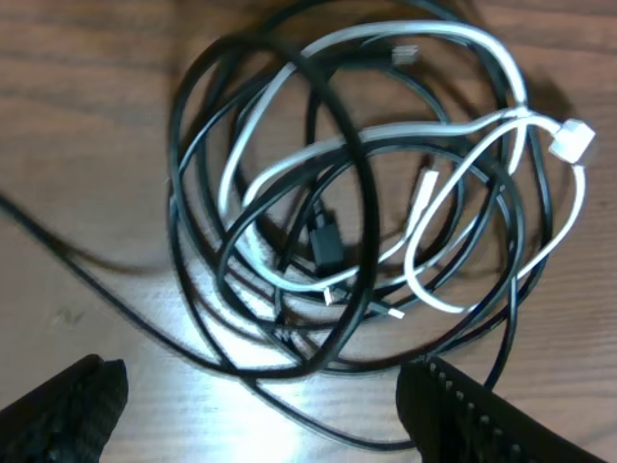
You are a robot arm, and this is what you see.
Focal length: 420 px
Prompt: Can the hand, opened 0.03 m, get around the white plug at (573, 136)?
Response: Yes

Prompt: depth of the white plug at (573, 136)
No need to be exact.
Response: The white plug at (573, 136) lies at roughly 0.17 m from the camera.

